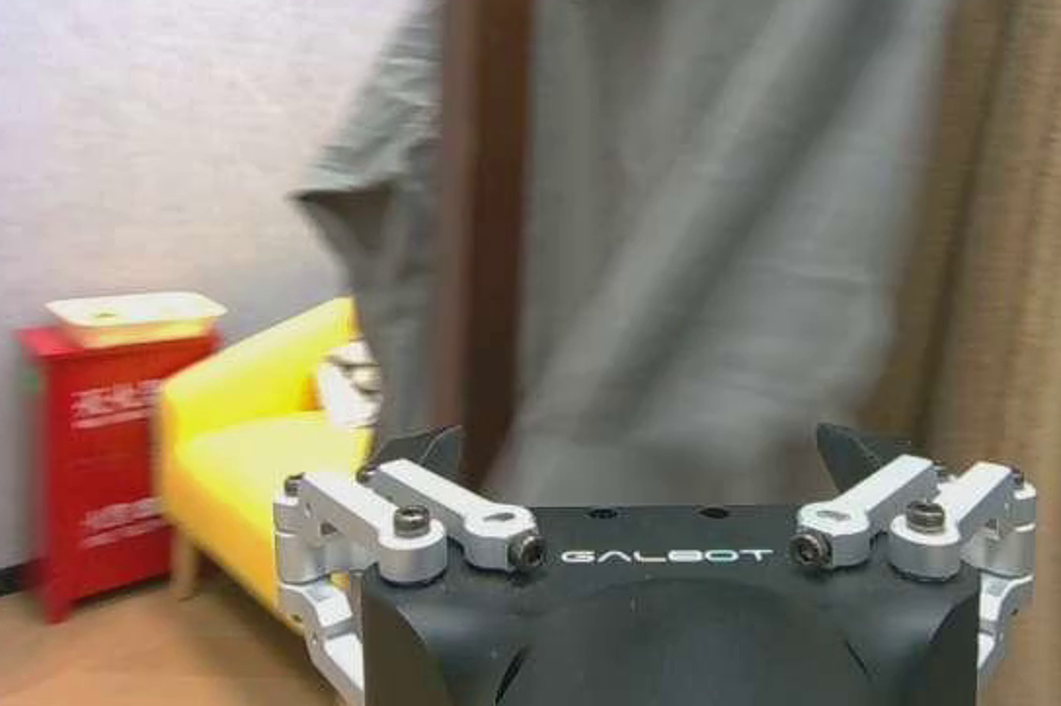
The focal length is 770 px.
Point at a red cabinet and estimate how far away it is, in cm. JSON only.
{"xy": [90, 467], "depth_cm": 159.2}
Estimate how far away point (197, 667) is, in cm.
146.0
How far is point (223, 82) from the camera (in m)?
1.843
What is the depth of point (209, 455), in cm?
157.4
